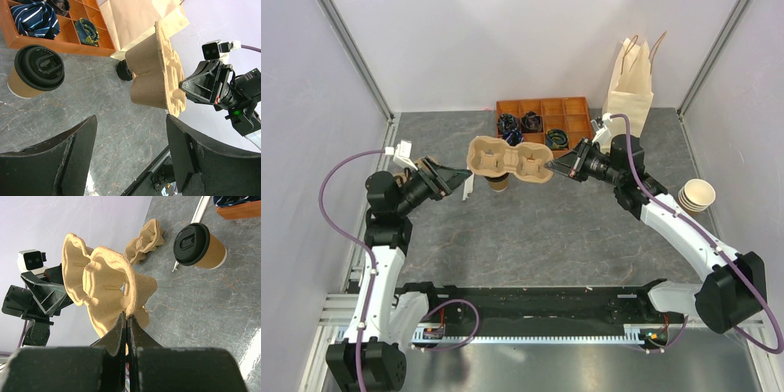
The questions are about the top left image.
* **pixel (51, 58) z distance from camera:** 12.1 inches
* **3D dist pixel (12, 81) to pixel (214, 162):** 14.1 inches
* **Euclidean pixel (36, 61)–pixel (162, 87):** 8.8 inches
